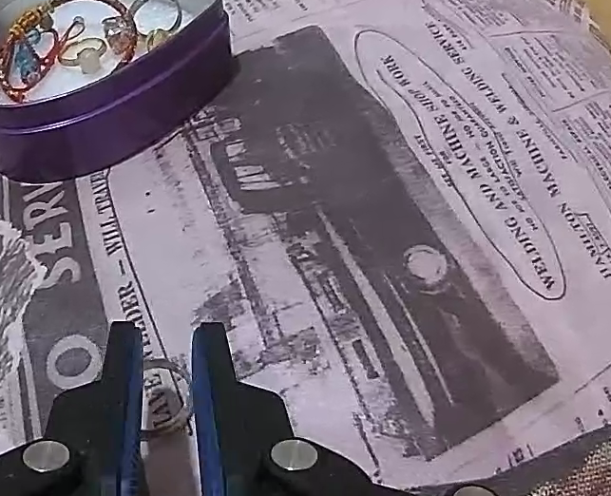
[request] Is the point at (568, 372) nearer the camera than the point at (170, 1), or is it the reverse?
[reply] The point at (568, 372) is in front.
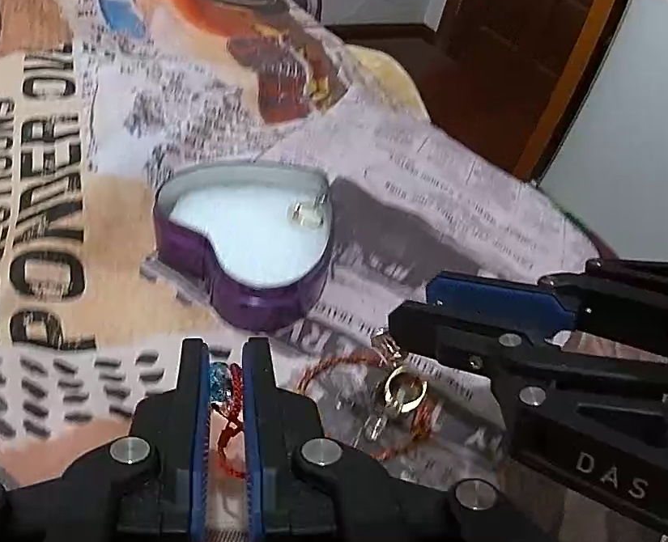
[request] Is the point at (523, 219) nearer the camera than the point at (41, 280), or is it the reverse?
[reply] The point at (41, 280) is in front.
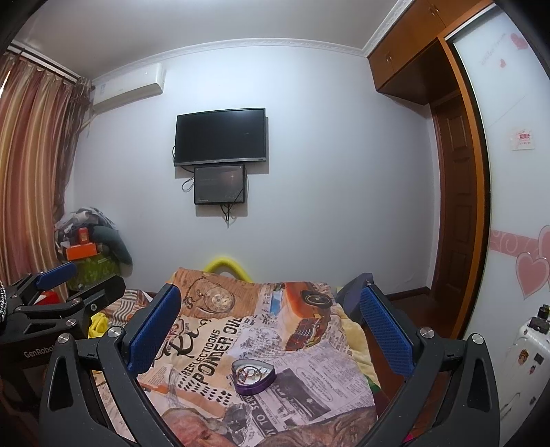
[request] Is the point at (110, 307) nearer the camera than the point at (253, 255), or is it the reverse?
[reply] The point at (110, 307) is in front.
